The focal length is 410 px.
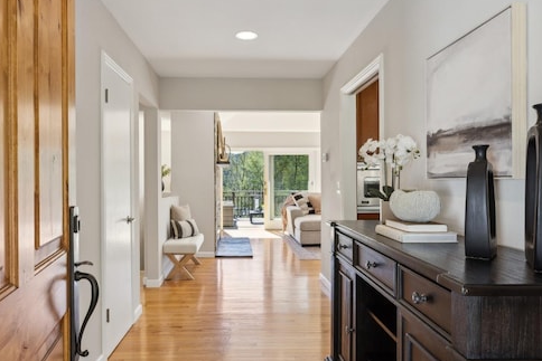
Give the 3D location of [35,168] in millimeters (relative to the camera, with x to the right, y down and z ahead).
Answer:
(-515, -27, 869)

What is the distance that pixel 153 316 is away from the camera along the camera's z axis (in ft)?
11.9

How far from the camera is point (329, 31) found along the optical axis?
3307mm

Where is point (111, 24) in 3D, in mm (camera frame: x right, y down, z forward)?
(-1145, -1124, 2870)

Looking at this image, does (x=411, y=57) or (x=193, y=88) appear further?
(x=193, y=88)

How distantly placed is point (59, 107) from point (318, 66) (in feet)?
11.6

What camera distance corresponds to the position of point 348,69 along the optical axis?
3.70 metres

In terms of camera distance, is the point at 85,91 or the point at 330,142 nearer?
the point at 85,91

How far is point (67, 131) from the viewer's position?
1136 mm

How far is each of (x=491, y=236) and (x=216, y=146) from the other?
5.57 m

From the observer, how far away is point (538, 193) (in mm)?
1096

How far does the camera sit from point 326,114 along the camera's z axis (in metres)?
4.65

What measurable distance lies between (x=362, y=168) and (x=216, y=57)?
177 centimetres

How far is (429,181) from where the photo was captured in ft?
7.12

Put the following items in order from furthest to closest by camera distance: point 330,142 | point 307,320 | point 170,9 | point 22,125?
1. point 330,142
2. point 307,320
3. point 170,9
4. point 22,125

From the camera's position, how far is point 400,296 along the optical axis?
1.50 m

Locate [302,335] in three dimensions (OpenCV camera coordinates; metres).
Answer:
(0.25, 1.23, 3.26)

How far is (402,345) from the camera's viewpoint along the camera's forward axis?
4.85 feet

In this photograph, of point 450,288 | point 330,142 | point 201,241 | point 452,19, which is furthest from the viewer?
point 201,241

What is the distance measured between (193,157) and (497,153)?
509cm

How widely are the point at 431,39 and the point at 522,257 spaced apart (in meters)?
1.24

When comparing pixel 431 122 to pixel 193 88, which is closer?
pixel 431 122

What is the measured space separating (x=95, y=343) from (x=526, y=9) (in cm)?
280
